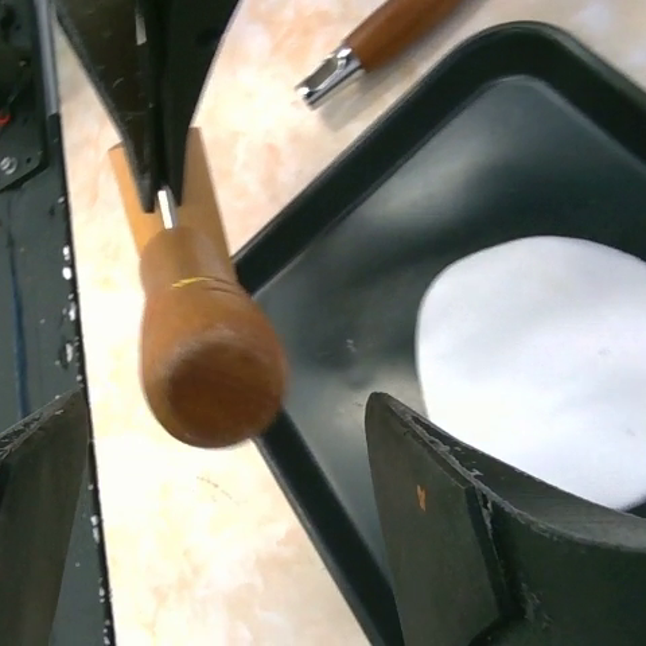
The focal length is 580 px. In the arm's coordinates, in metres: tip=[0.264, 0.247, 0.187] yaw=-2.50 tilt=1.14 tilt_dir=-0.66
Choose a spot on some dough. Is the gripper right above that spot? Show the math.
Dough: pixel (564, 360)
Spot straight below the gripper: (402, 427)
Error right in the picture: about 0.077 m
Error up in the picture: about 0.028 m
Picture right, in the arm's axes = (cos(yaw), sin(yaw)) = (cos(-2.50), sin(-2.50)) = (-0.801, -0.598)
Picture up, in the arm's axes = (-sin(yaw), cos(yaw)) = (0.598, -0.801)
Move = error right * picture right + error up * picture up = 0.077 * (-0.801, -0.598) + 0.028 * (0.598, -0.801) = (-0.045, -0.068) m
Goal = tip + move = (0.264, 0.247) + (-0.045, -0.068) = (0.219, 0.179) m
Length of the move = sqrt((-0.045)^2 + (-0.068)^2) = 0.082 m
Lined up (within 0.02 m)? 0.082 >= 0.02, so no
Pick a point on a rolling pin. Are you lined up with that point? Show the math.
Rolling pin: pixel (211, 357)
Spot straight below the gripper: (402, 427)
Error right in the picture: about 0.027 m (measured in the arm's xy plane; from this camera angle, the point appears left of the landing spot)
Error up in the picture: about 0.004 m
Picture right, in the arm's axes = (cos(yaw), sin(yaw)) = (cos(-2.50), sin(-2.50)) = (-0.801, -0.598)
Picture up, in the arm's axes = (-sin(yaw), cos(yaw)) = (0.598, -0.801)
Move = error right * picture right + error up * picture up = 0.027 * (-0.801, -0.598) + 0.004 * (0.598, -0.801) = (-0.019, -0.019) m
Goal = tip + move = (0.264, 0.247) + (-0.019, -0.019) = (0.245, 0.228) m
Length of the move = sqrt((-0.019)^2 + (-0.019)^2) = 0.027 m
Lined up (within 0.02 m)? 0.027 >= 0.02, so no
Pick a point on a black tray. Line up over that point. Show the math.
Black tray: pixel (525, 147)
Spot straight below the gripper: (402, 427)
Error right in the picture: about 0.070 m
Error up in the picture: about 0.137 m
Picture right, in the arm's axes = (cos(yaw), sin(yaw)) = (cos(-2.50), sin(-2.50)) = (-0.801, -0.598)
Picture up, in the arm's axes = (-sin(yaw), cos(yaw)) = (0.598, -0.801)
Move = error right * picture right + error up * picture up = 0.070 * (-0.801, -0.598) + 0.137 * (0.598, -0.801) = (0.026, -0.152) m
Goal = tip + move = (0.264, 0.247) + (0.026, -0.152) = (0.290, 0.095) m
Length of the move = sqrt(0.026^2 + (-0.152)^2) = 0.154 m
Lined up to begin with (within 0.02 m)? 0.154 >= 0.02, so no
